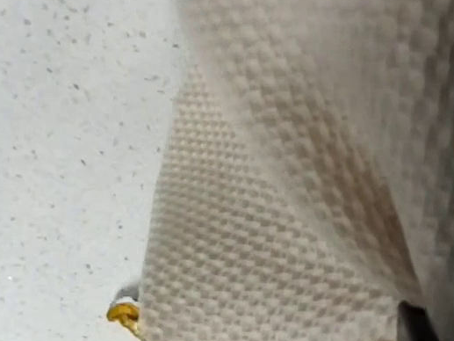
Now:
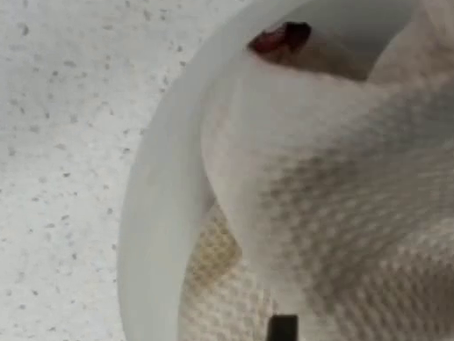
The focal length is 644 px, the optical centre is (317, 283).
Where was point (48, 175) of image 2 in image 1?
out of view
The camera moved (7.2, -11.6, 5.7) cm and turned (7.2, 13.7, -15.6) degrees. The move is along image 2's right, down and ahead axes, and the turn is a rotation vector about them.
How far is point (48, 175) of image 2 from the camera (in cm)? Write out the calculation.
Match in image 1: out of view, so can't triangulate
Depth by eye ≈ 24.6 cm
